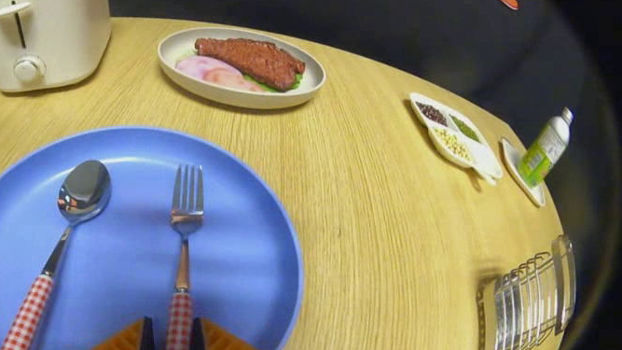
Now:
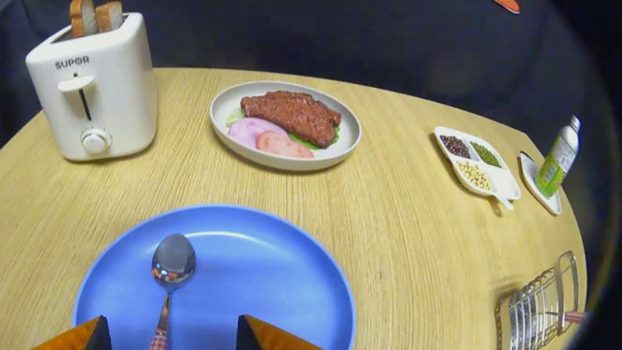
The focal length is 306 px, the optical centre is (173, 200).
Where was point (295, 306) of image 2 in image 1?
[228, 258]
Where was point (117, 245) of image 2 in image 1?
[21, 166]
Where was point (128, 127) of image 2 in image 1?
[65, 56]
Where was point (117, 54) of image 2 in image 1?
out of view
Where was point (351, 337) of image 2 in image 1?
[297, 306]
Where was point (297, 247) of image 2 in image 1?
[237, 185]
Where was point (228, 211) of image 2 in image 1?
[155, 137]
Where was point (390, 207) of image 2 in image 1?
[354, 159]
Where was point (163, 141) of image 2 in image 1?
[105, 75]
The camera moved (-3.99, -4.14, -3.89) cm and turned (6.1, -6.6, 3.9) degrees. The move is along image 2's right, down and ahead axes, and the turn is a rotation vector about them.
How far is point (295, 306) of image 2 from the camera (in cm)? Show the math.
In image 1: (228, 258)
Lens distortion: too large to triangulate
Estimated depth ≈ 21.5 cm
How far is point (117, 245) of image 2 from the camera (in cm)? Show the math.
In image 1: (21, 166)
Lens distortion: too large to triangulate
Estimated depth ≈ 24.8 cm
